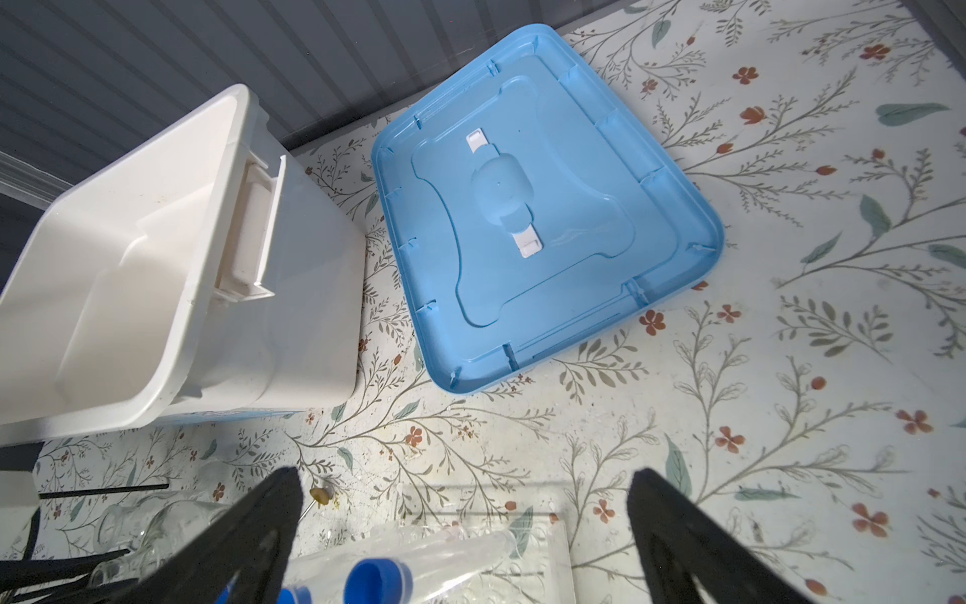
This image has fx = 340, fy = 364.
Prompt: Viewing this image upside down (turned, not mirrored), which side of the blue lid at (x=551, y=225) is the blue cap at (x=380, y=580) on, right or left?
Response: right

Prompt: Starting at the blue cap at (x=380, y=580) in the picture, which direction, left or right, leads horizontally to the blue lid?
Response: right

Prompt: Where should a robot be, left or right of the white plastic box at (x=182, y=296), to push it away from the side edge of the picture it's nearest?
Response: left

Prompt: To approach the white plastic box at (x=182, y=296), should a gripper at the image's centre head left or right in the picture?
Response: left

